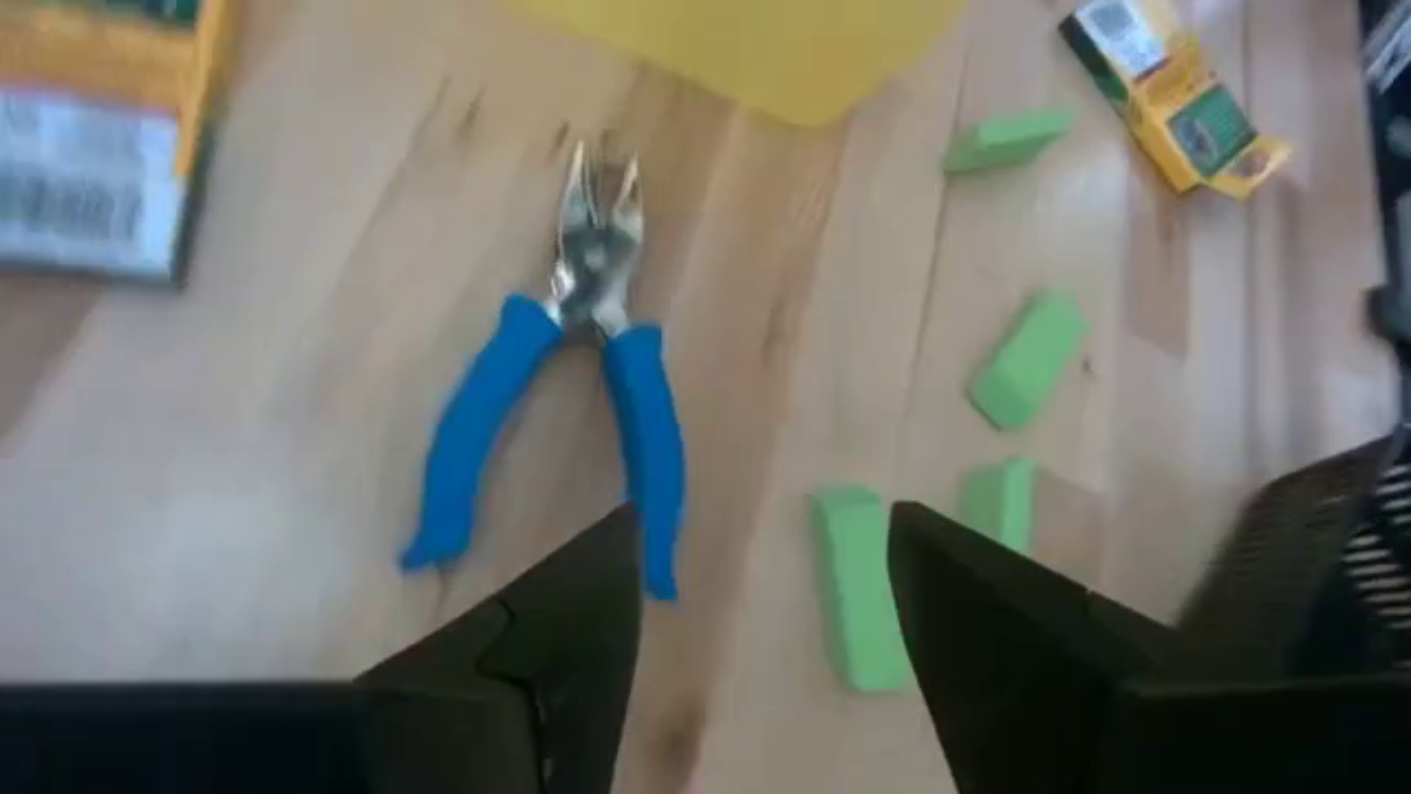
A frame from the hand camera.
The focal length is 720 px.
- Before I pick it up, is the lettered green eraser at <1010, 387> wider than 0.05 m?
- Nope
